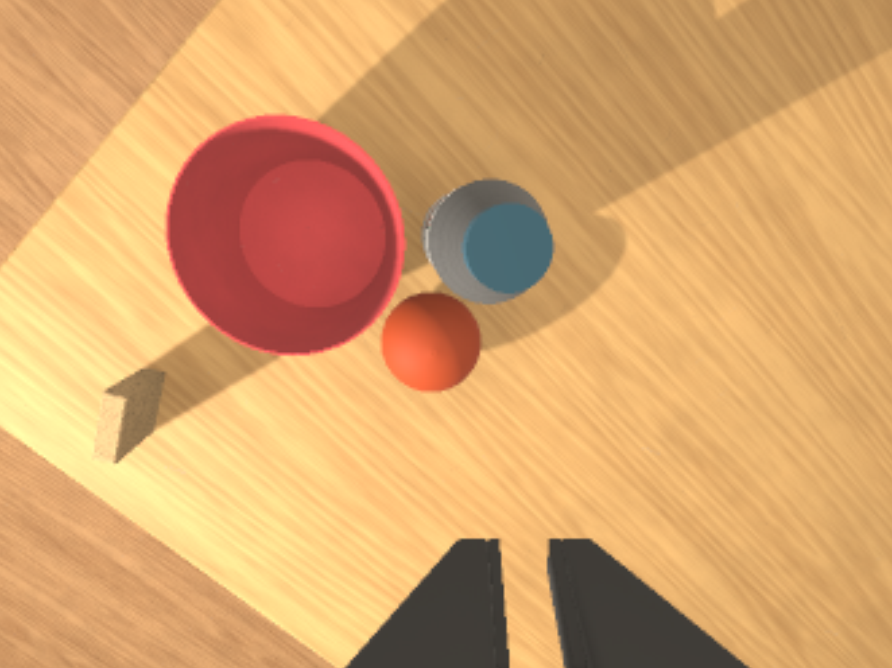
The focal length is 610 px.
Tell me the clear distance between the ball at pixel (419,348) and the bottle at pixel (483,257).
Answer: 8 mm
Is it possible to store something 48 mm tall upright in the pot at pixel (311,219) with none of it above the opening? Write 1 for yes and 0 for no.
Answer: 1
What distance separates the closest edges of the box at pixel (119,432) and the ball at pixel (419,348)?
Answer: 131 mm
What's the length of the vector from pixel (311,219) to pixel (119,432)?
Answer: 154 mm
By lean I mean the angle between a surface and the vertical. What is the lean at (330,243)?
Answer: 90°
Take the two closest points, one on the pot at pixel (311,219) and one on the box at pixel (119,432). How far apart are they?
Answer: 71 mm
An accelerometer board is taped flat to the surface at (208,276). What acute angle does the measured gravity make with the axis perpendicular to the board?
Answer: 84°
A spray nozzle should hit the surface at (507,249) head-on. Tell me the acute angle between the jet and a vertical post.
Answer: 0°
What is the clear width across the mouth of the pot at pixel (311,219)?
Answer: 102 mm
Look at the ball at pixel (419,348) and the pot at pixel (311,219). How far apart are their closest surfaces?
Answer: 11 mm
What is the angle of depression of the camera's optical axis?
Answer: 79°
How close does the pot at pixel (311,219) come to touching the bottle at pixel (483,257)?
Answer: 10 mm
